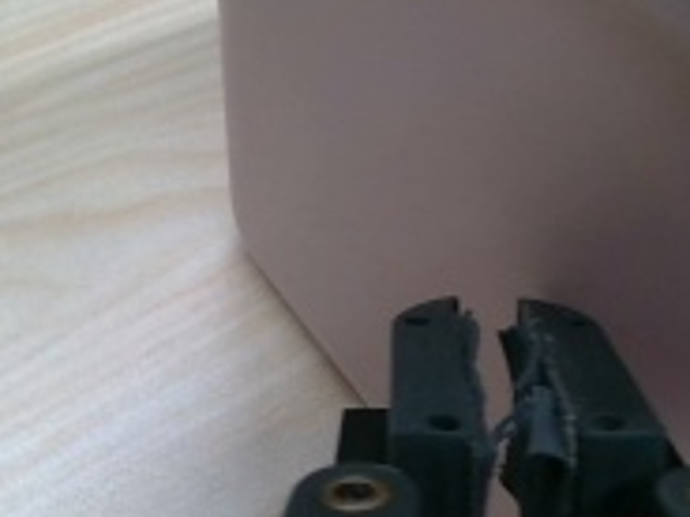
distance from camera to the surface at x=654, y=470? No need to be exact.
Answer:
~7 centimetres.
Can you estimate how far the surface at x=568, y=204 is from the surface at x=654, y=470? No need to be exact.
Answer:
~3 centimetres.
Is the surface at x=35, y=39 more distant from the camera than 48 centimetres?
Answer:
No.
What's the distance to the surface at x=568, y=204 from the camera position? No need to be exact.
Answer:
~9 centimetres.
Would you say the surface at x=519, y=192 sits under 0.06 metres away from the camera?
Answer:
No.
